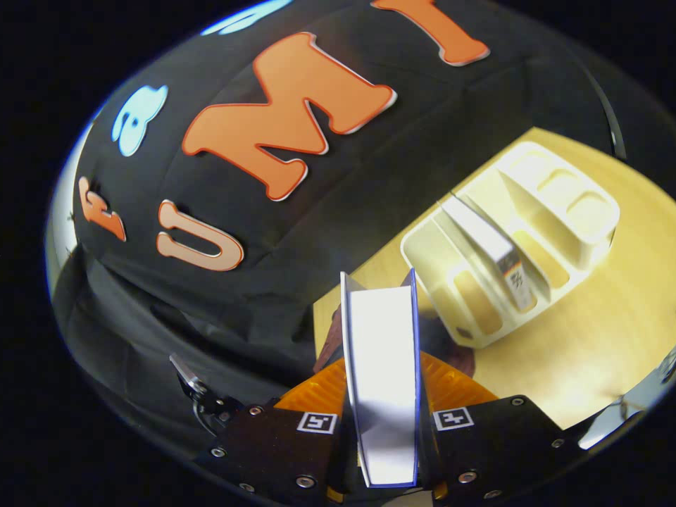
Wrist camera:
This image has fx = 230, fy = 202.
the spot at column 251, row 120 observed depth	13.3in
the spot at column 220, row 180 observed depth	16.5in
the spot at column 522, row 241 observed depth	14.4in
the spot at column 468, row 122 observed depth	15.5in
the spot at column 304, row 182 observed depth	18.5in
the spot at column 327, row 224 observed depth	23.0in
